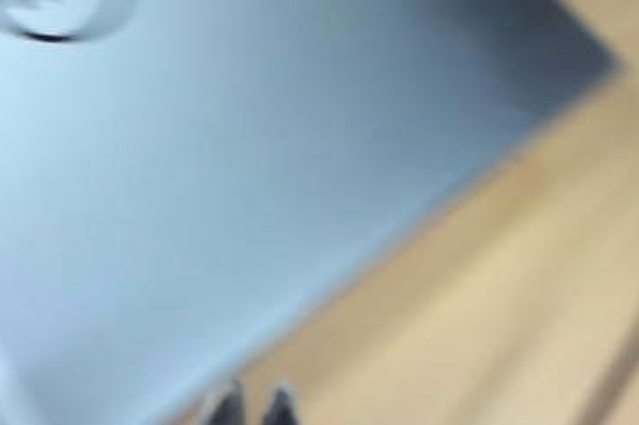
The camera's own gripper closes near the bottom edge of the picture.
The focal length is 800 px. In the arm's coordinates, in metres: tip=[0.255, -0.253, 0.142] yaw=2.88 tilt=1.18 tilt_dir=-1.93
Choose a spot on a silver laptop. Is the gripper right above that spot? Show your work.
Silver laptop: at (161, 36)
Where the gripper would land: below the picture
Error right in the picture ≈ -0.022 m
Error up in the picture ≈ 0.128 m
Picture right, in the arm's axes = (cos(yaw), sin(yaw)) = (cos(2.88), sin(2.88)) = (-0.966, 0.259)
Picture up, in the arm's axes = (-sin(yaw), cos(yaw)) = (-0.259, -0.966)
Move = error right × picture right + error up × picture up = -0.022 × (-0.966, 0.259) + 0.128 × (-0.259, -0.966) = (-0.012, -0.129) m
New position = tip + move = (0.255, -0.253) + (-0.012, -0.129) = (0.243, -0.382) m
Length of the move = √((-0.012)² + (-0.129)²) = 0.130 m
Lined up (within 0.02 m)? 0.130 ≥ 0.02, so no
